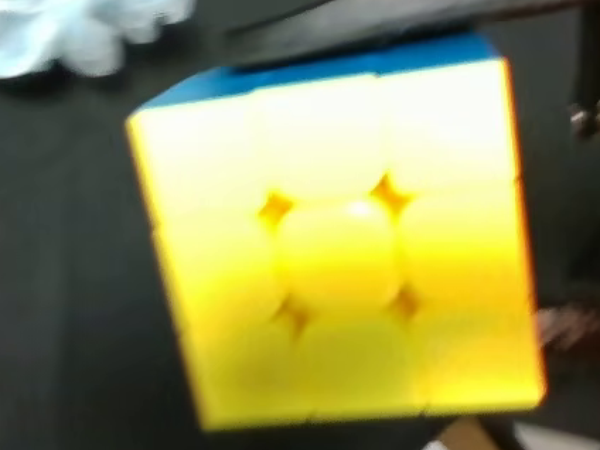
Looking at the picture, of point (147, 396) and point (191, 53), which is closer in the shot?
point (147, 396)

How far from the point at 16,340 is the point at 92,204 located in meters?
0.07

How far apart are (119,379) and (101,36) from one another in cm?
14.5

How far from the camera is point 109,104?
0.40m

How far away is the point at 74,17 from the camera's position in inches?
12.50

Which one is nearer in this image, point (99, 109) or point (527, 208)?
point (99, 109)

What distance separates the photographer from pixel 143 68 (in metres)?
0.41

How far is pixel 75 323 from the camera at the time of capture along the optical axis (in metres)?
0.37

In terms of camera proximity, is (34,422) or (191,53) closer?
(34,422)

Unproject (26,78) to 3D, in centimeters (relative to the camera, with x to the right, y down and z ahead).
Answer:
(-12.2, -6.5, 37.9)

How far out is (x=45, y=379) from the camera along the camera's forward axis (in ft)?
1.17

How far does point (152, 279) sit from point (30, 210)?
6.1 cm

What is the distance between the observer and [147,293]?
38.7 centimetres

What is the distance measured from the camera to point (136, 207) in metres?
0.39

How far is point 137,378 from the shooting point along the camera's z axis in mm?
377

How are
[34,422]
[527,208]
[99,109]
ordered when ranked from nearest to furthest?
[34,422]
[99,109]
[527,208]

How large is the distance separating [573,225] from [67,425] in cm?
33.5

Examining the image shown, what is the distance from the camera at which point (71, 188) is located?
379 mm

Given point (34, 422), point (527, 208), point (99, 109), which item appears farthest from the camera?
point (527, 208)

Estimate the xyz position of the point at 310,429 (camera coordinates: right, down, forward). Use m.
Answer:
(0.005, 0.097, 0.416)

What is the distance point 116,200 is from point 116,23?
8.5cm

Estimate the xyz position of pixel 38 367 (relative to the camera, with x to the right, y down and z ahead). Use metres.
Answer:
(-0.107, 0.058, 0.357)

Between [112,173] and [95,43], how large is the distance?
7.5cm
